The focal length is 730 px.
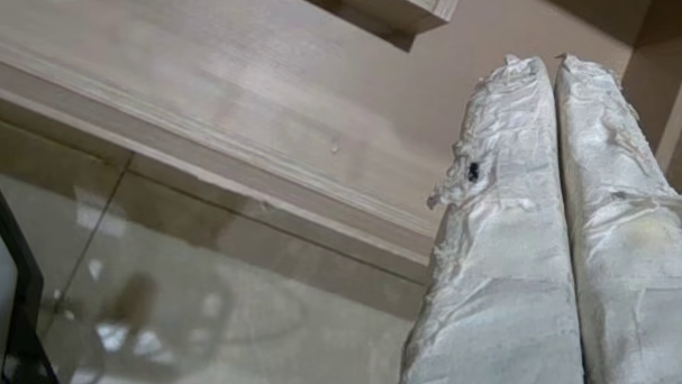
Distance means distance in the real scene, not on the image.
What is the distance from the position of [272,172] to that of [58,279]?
0.377 metres

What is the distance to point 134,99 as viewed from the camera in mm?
671

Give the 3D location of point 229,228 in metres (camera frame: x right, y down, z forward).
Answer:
(-0.132, 0.043, 0.952)

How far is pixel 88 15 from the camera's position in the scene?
0.663 m

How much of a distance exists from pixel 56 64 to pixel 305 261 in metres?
0.420

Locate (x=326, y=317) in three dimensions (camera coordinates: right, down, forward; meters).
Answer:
(-0.014, 0.162, 0.984)

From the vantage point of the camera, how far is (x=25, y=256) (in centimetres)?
71.1

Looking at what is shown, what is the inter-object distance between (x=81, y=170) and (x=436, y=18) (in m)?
0.495

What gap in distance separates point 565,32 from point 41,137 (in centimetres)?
61.1

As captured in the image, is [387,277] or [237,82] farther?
[387,277]

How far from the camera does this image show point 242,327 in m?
0.961

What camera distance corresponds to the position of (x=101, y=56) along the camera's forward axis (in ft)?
2.190

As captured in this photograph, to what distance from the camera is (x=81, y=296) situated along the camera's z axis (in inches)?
36.20

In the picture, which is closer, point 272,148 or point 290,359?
point 272,148

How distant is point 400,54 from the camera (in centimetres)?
72.4

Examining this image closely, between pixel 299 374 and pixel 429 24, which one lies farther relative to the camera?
pixel 299 374

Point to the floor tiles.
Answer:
(238, 369)

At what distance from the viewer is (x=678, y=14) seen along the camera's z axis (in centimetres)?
71.8
